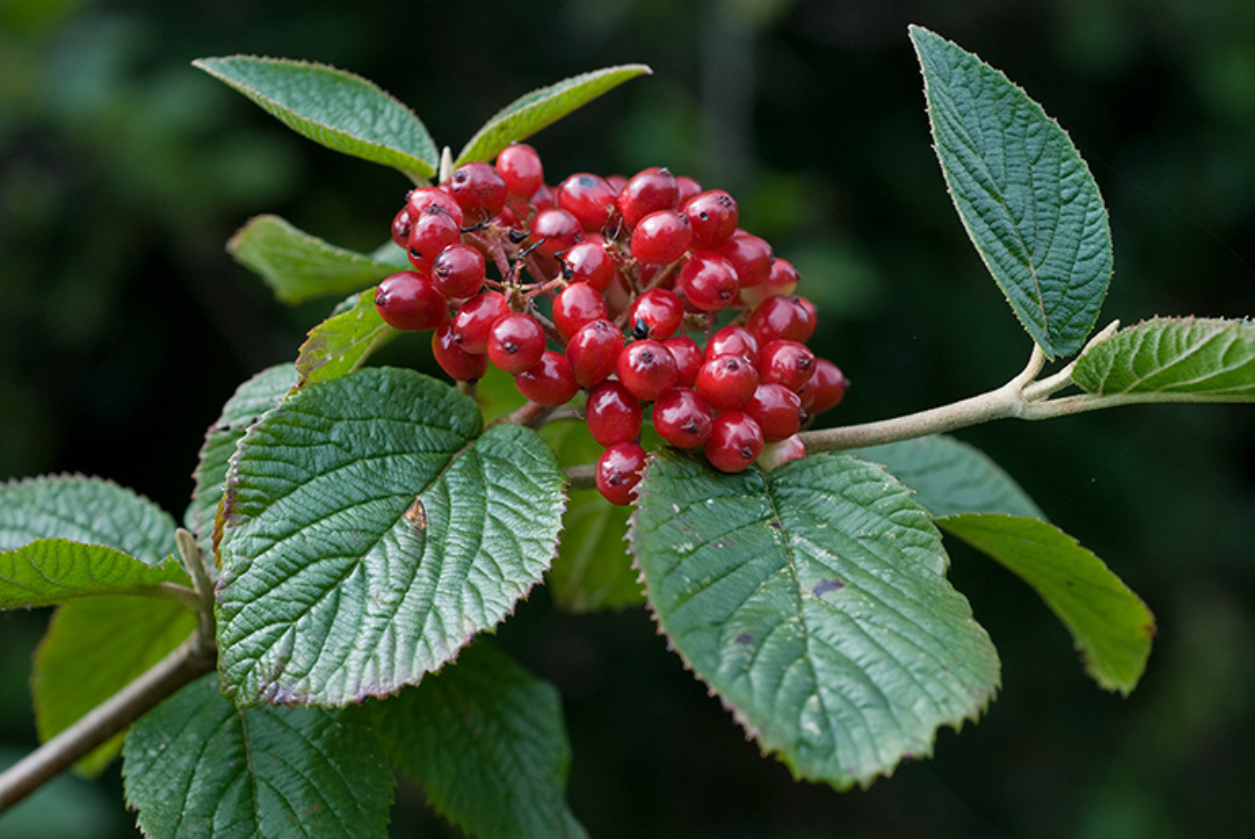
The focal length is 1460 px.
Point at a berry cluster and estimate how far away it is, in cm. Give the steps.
Position in the image: (613, 308)
Endpoints: (394, 219), (839, 399)
Span in pixels = √((839 - 394)² + (399 - 219)²) = 480 px
Real span ≈ 6.8 cm
Depth = focal length · real span / span in pixels = 1460 · 6.8 / 480 = 20.7 cm
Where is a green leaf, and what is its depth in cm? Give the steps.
Position in the image: (814, 610)
Endpoints: (647, 470), (958, 725)
Span in pixels = √((958 - 647)² + (725 - 470)²) = 402 px
Real span ≈ 5.0 cm
Depth = focal length · real span / span in pixels = 1460 · 5.0 / 402 = 18.2 cm
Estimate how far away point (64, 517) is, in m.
0.246
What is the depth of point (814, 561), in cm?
18.9
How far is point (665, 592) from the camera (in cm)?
18.0
